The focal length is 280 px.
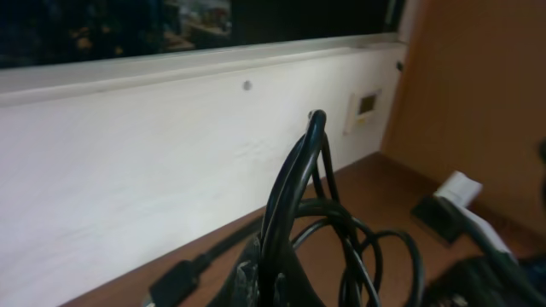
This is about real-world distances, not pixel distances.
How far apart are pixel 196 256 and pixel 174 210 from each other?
117 mm

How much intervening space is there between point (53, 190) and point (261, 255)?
44.5 centimetres

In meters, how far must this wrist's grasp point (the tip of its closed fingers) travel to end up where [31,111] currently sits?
0.395

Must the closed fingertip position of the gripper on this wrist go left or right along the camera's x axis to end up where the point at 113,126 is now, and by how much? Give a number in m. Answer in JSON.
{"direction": "left", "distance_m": 0.235}

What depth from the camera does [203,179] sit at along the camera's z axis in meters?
0.559

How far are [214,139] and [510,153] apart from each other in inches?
29.20

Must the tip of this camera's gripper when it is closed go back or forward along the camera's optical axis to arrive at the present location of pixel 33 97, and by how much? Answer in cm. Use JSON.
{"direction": "forward", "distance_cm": 23.9}

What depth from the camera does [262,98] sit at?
1.842 ft

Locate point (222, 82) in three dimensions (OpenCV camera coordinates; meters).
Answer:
(-0.090, -0.126, 0.488)

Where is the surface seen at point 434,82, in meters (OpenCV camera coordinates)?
(0.472, -0.210, 0.806)

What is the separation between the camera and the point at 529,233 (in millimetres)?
696

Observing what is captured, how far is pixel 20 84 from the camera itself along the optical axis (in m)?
0.330

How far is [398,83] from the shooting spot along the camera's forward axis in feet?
2.899

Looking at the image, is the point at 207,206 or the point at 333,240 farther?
the point at 333,240

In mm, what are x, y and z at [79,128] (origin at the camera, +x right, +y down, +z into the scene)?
(-268, -35, 380)

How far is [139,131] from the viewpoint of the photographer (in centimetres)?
43.4

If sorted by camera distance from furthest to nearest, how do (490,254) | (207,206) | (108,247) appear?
1. (207,206)
2. (108,247)
3. (490,254)

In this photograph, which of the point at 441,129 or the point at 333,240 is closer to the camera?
the point at 333,240

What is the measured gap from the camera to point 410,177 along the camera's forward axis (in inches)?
34.56

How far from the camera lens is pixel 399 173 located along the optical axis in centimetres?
89.8

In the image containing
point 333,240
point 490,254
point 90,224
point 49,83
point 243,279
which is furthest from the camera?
point 333,240

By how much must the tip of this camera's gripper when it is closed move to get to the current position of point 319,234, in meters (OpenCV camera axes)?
(0.110, 0.158, 0.562)

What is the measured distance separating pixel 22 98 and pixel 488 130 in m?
0.959

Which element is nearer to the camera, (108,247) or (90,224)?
(90,224)

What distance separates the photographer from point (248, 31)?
549 mm

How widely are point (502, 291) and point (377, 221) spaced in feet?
1.842

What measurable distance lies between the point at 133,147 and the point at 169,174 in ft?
0.283
